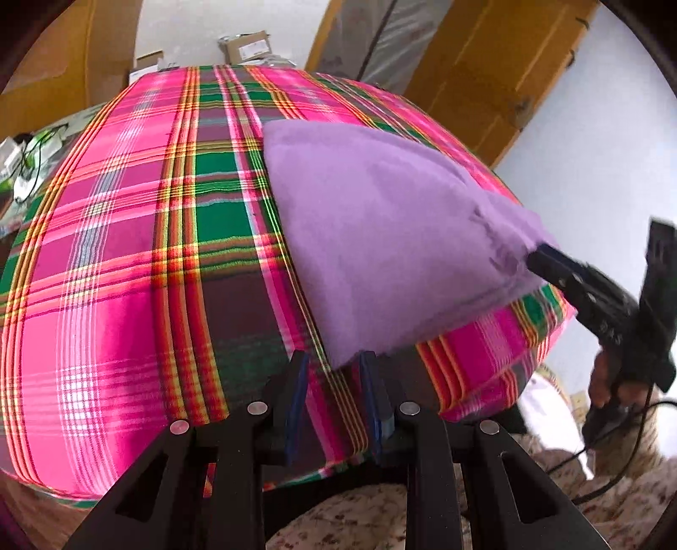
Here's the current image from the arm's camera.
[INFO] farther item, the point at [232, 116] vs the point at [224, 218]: The point at [232, 116].
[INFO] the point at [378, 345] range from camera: 14.4 cm.
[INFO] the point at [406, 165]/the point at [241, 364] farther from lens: The point at [406, 165].
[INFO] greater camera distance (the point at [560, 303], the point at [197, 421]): The point at [560, 303].
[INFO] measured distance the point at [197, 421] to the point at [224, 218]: 12.8 cm.
